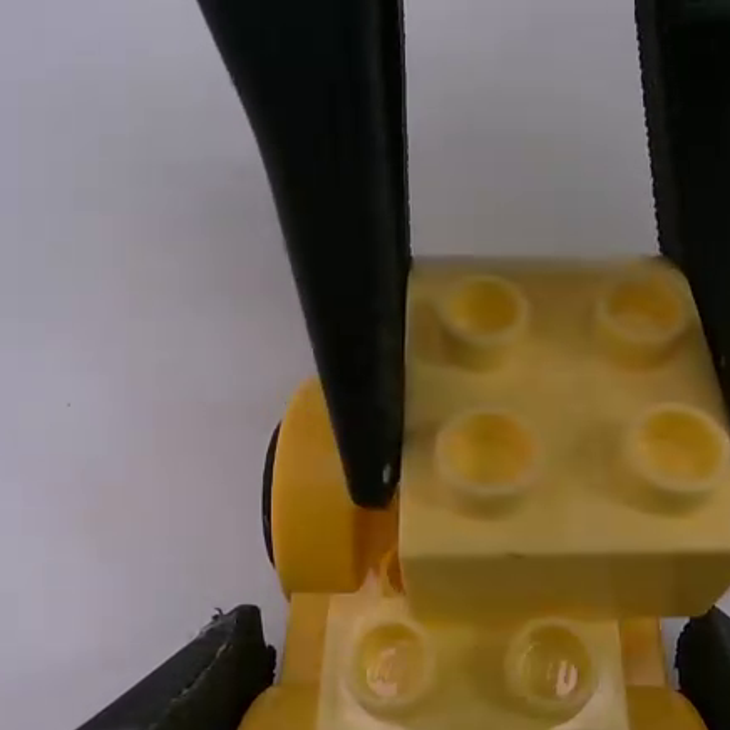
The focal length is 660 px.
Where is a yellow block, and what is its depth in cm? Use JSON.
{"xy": [575, 481], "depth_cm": 6.2}
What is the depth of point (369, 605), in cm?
7.7
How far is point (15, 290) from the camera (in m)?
0.15
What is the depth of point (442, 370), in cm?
6.7
